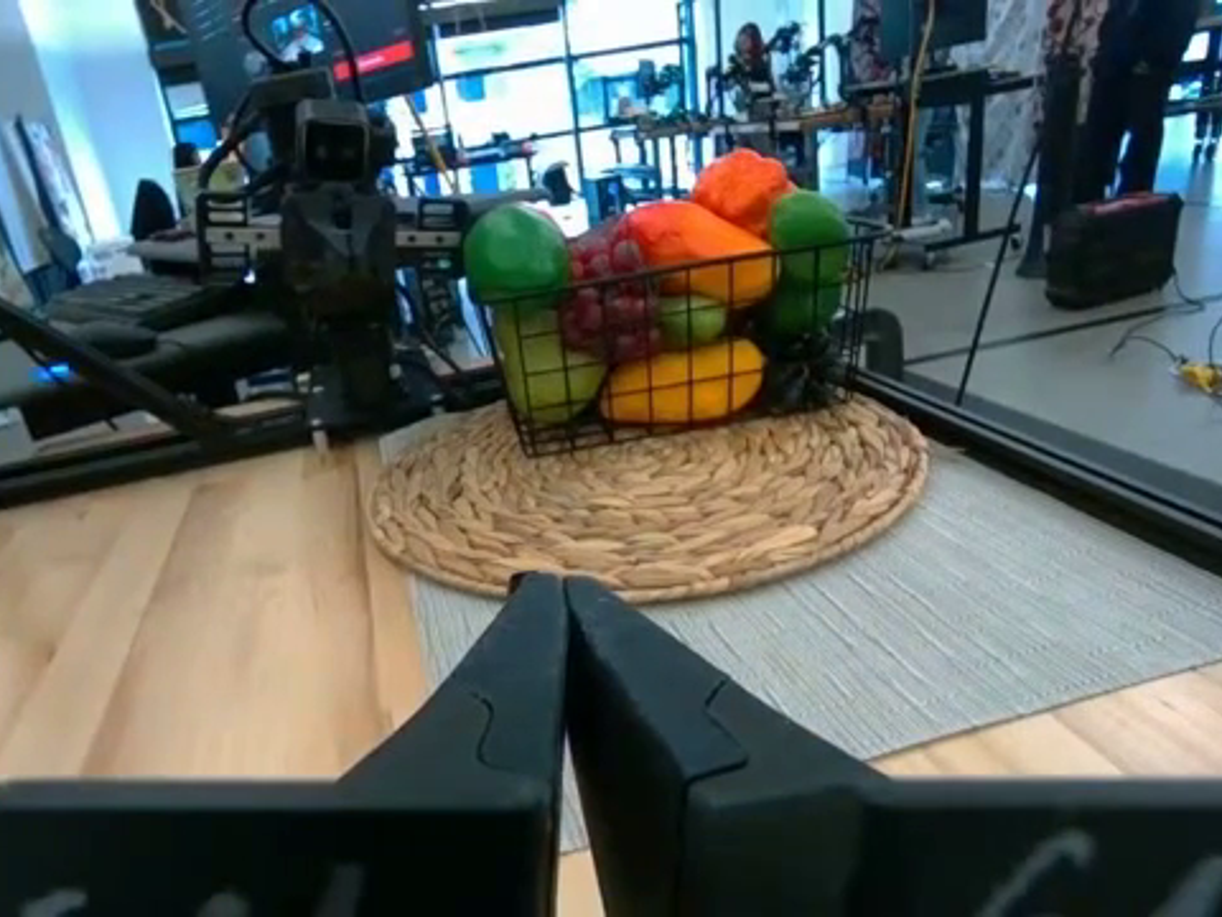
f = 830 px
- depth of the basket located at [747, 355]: 57.6 cm.
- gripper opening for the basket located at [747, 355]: 11.4 cm.
